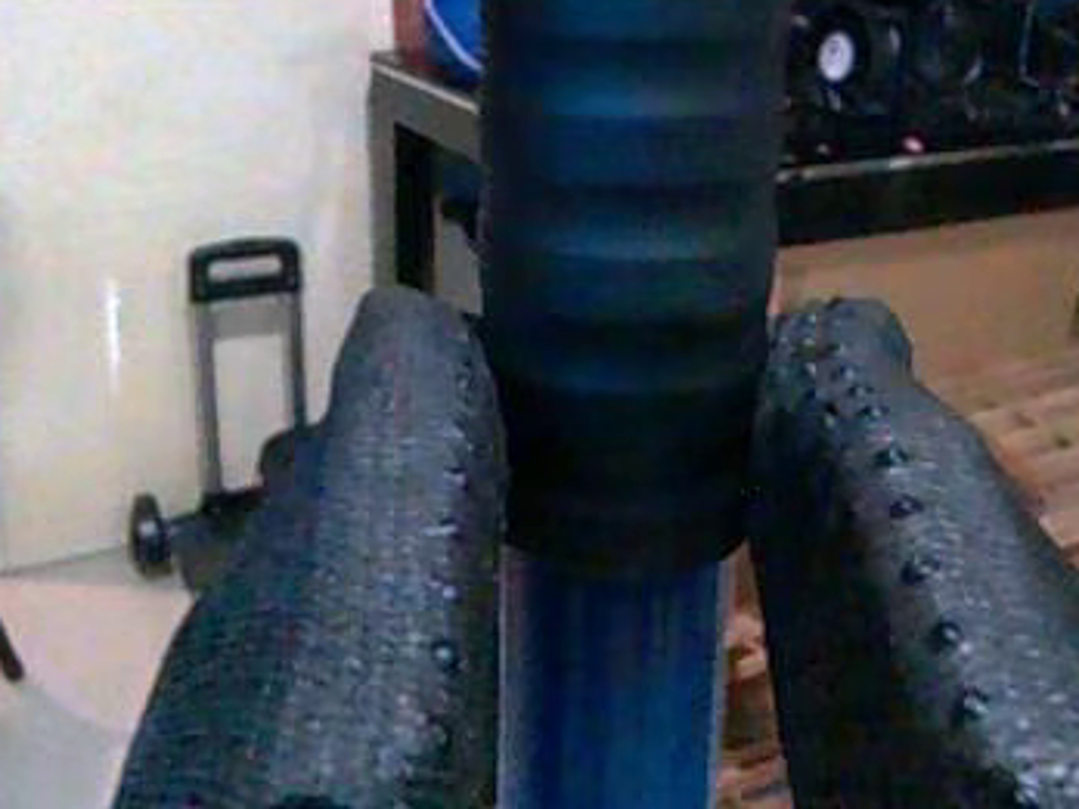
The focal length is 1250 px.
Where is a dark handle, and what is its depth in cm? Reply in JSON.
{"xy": [209, 280], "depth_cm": 159.7}
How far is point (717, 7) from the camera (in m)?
0.085
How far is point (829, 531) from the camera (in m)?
0.078
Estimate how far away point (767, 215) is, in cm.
9.4
